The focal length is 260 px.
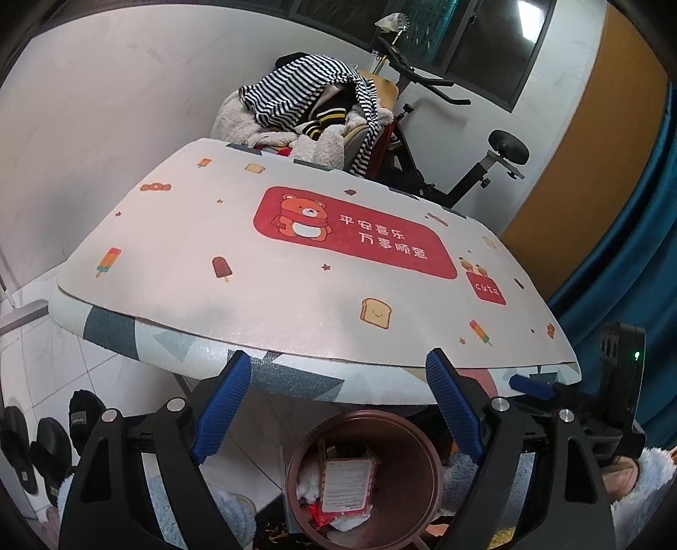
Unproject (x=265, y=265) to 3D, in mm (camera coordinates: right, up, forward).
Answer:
(-93, 21, 328)

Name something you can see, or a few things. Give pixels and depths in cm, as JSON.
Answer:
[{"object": "bench", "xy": [295, 275], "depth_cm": 33.3}, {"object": "packet", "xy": [347, 484], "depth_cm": 40.6}]

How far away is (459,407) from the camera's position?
79mm

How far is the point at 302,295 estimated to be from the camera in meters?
0.31

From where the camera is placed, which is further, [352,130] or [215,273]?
[352,130]

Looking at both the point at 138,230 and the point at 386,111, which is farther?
the point at 386,111

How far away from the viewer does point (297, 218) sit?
1.395 feet

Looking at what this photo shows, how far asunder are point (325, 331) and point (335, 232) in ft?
0.65

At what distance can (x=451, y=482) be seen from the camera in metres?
0.38

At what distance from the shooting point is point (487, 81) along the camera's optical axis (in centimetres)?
96.3

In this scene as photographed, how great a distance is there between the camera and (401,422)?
38.8 centimetres

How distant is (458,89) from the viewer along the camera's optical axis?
1.03m

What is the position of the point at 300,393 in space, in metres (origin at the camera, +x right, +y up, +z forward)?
(-0.036, -0.109, 0.237)

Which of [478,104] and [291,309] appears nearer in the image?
[291,309]

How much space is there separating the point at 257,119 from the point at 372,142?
434 mm

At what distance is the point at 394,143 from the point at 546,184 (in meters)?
0.78

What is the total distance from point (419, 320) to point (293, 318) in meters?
0.17

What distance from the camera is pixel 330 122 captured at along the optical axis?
2.485ft
